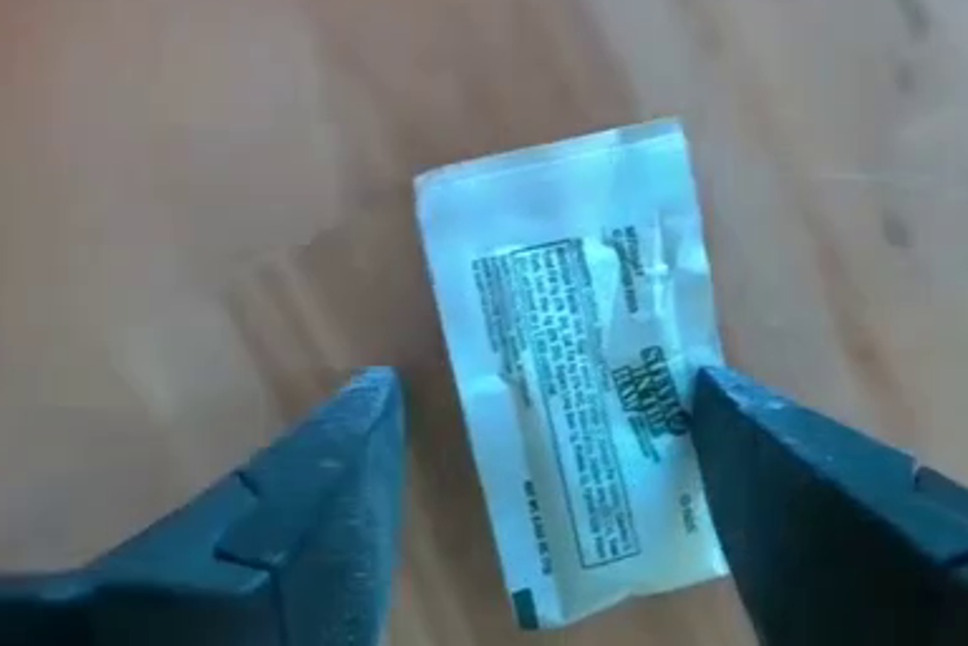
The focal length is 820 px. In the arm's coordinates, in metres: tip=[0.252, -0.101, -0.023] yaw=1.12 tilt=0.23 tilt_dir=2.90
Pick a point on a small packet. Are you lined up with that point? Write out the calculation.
Small packet: pixel (558, 220)
Where the gripper would land: (564, 398)
Gap right in the image ≈ -0.001 m
Gap up in the image ≈ 0.025 m
Image right, in the arm's axes = (cos(yaw), sin(yaw)) = (cos(1.12), sin(1.12)) = (0.436, 0.900)
Image up, in the arm's axes = (-sin(yaw), cos(yaw)) = (-0.900, 0.436)
Move = gap right · image right + gap up · image up = -0.001 · (0.436, 0.900) + 0.025 · (-0.900, 0.436) = (-0.023, 0.010) m
Goal = tip + move = (0.252, -0.101) + (-0.023, 0.010) = (0.229, -0.091) m
Distance to move = √((-0.023)² + 0.010²) = 0.025 m
Lined up (within 0.02 m)? 0.025 ≥ 0.02, so no
